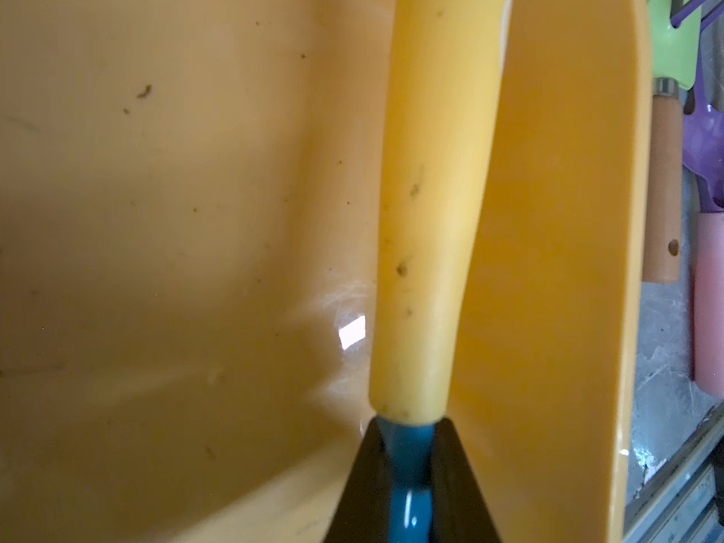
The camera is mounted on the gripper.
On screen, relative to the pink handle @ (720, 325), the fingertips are lower.
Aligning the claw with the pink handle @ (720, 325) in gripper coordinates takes 18 cm right and 6 cm down.
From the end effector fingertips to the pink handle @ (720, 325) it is 22 cm.
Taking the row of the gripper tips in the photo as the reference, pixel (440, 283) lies above it.
